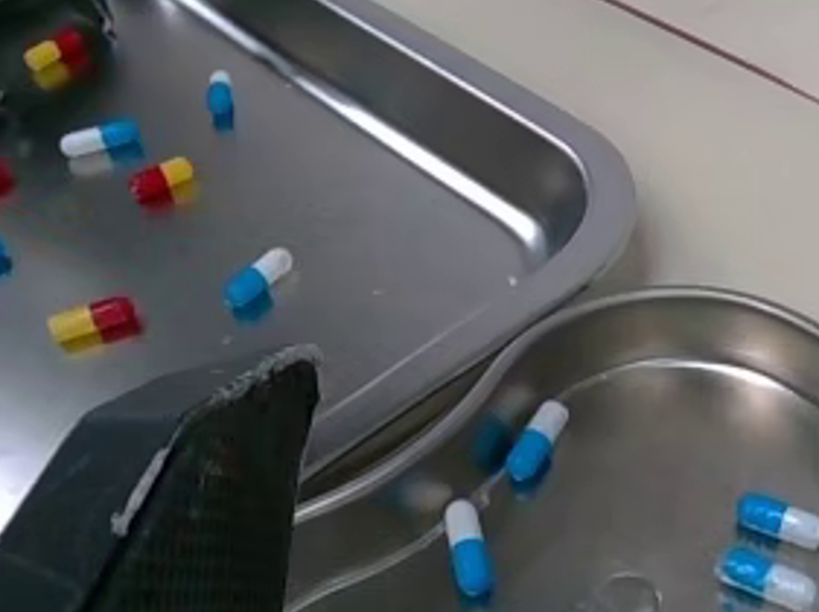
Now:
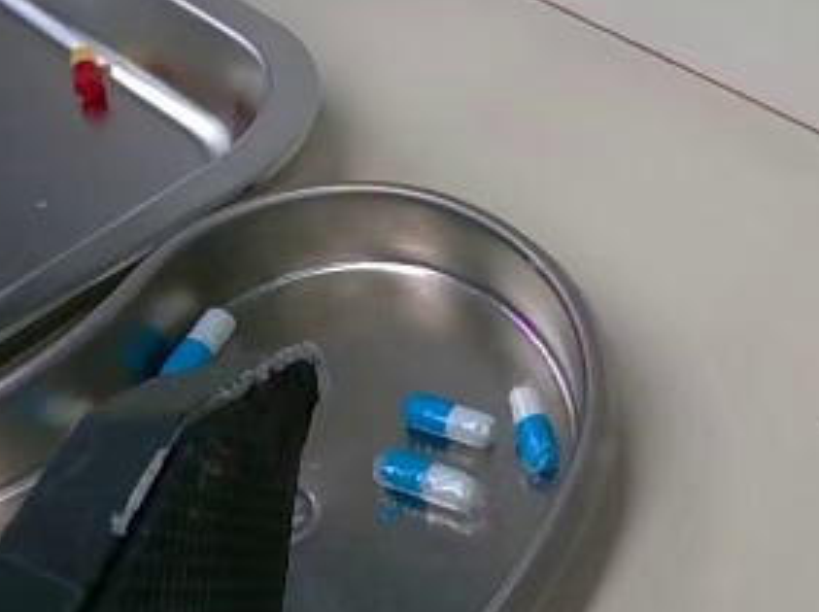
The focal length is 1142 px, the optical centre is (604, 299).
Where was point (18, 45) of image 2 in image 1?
[339, 139]
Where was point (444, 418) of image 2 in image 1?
[778, 518]
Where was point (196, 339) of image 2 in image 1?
[536, 430]
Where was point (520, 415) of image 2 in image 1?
out of view
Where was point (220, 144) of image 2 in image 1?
[539, 241]
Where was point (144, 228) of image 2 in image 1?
[493, 326]
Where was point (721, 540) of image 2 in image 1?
out of view
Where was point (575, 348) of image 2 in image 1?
out of view
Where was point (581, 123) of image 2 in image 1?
out of view
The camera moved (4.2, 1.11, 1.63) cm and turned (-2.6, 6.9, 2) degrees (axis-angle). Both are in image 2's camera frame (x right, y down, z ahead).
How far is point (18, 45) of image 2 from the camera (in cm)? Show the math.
In image 1: (339, 139)
Lens distortion: small
With the camera's turn undone = (339, 139) rotated by (2.6, -6.9, -2) degrees = (180, 91)
Disparity in x = 180 - 18 = 162 px
Pixels from centre = 180 - 604 = -424 px
Depth = (focal length * move right - pixels from centre * move ahead) / disparity = (1142 * 4.2 - (-424) * 1.63) / 162 = (4796.4 - (-691.12)) / 162 = 5487.52 / 162 = 33.9 cm
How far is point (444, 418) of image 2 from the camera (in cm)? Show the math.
In image 1: (778, 518)
Lens distortion: small
With the camera's turn undone = (778, 518) rotated by (2.6, -6.9, -2) degrees = (645, 459)
Disparity in x = 645 - 444 = 201 px
Pixels from centre = 645 - 604 = 41 px
Depth = (focal length * move right - pixels from centre * move ahead) / disparity = (1142 * 4.2 - 41 * 1.63) / 201 = (4796.4 - 66.83) / 201 = 4729.57 / 201 = 23.5 cm
